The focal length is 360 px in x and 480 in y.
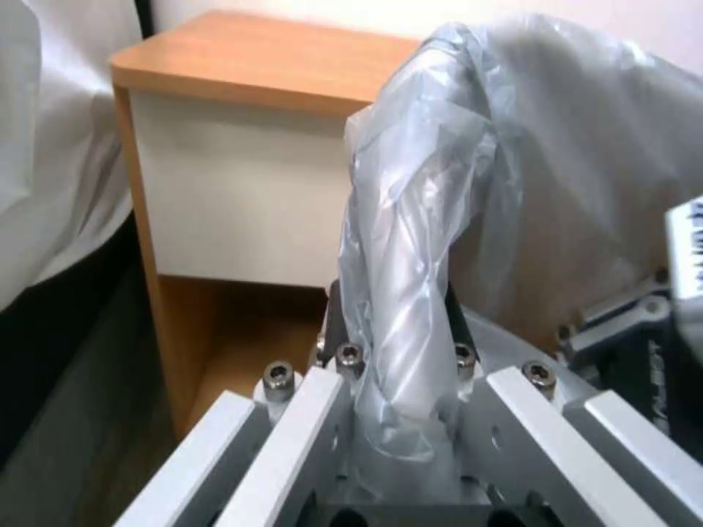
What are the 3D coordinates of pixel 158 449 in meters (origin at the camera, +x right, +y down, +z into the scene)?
(-0.296, 0.214, 0.534)

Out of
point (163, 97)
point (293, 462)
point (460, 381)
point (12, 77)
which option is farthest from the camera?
point (163, 97)

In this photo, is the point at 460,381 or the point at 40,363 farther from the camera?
the point at 40,363

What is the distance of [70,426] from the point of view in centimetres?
45.2

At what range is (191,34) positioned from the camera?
41.1 cm

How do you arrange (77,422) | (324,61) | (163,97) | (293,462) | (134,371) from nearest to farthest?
(293,462) < (163,97) < (324,61) < (77,422) < (134,371)

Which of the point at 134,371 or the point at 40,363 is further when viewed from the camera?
the point at 134,371

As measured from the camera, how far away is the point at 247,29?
481mm

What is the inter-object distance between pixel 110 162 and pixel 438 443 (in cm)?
42.8

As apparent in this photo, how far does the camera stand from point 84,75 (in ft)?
1.138

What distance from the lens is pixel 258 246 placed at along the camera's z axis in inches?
14.45

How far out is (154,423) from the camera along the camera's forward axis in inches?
21.99

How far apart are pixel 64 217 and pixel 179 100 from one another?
5.40 inches

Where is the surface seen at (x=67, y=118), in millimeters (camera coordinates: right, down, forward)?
(-262, -99, 320)

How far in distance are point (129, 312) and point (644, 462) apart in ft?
2.259

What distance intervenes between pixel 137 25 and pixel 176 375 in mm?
374

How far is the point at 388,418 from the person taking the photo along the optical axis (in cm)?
9.1

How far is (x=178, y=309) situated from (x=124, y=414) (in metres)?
0.236

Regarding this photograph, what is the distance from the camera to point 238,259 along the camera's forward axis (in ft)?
1.223

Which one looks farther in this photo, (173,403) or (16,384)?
(173,403)

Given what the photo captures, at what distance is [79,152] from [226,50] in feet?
0.530

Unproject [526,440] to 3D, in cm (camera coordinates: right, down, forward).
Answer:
(3.6, 2.8, 7.3)

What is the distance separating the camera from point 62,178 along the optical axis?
0.318 metres
